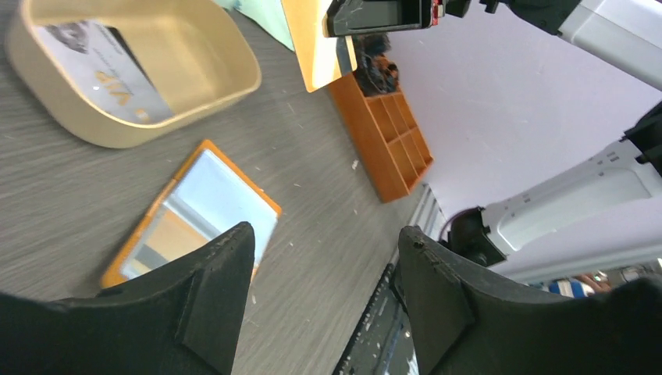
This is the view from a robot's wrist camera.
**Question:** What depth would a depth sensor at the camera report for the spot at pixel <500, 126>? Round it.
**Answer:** About 72 cm

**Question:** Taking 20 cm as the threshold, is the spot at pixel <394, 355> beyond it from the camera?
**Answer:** Yes

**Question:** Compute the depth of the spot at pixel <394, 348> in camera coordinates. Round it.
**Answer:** About 44 cm

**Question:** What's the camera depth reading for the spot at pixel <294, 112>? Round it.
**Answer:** About 45 cm

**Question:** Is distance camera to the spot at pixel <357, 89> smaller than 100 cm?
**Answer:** Yes

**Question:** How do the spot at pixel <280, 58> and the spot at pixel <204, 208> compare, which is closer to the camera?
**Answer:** The spot at pixel <204, 208>

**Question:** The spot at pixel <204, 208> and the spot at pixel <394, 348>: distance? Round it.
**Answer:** About 32 cm

